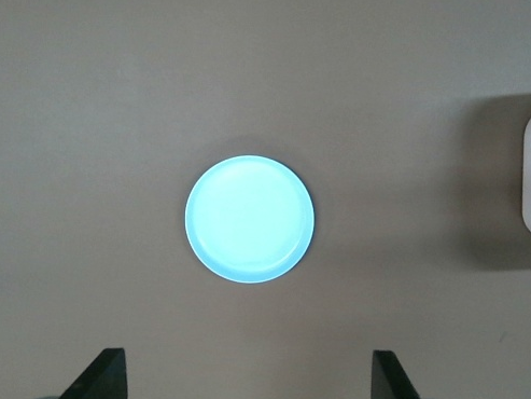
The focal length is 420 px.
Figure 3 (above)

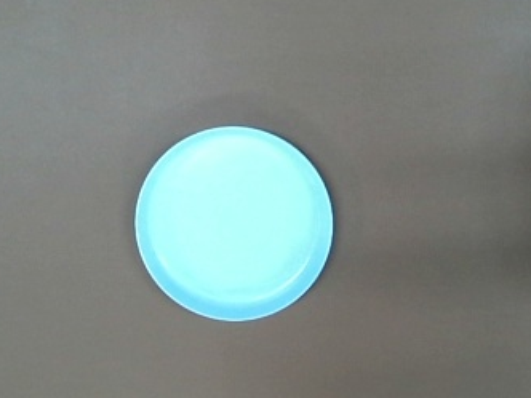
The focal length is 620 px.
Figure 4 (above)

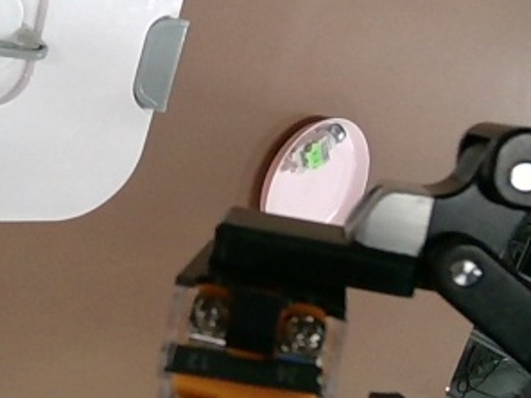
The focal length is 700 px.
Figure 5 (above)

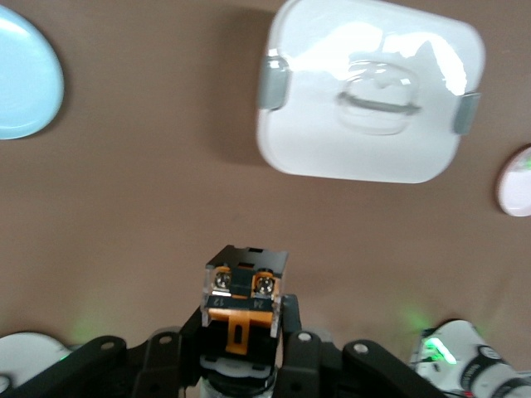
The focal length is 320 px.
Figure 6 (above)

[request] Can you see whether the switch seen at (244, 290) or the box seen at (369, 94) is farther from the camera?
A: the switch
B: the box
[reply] B
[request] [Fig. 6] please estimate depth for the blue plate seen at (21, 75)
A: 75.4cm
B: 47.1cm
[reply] B
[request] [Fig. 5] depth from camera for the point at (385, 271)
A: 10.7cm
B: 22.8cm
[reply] B
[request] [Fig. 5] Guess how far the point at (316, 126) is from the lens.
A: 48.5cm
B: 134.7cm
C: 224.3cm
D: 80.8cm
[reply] D
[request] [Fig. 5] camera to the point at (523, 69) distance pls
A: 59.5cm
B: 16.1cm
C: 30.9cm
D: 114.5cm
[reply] D
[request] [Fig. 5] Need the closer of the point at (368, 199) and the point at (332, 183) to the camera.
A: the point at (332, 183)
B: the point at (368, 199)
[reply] B
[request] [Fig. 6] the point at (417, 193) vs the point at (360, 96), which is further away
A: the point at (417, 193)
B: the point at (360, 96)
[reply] A
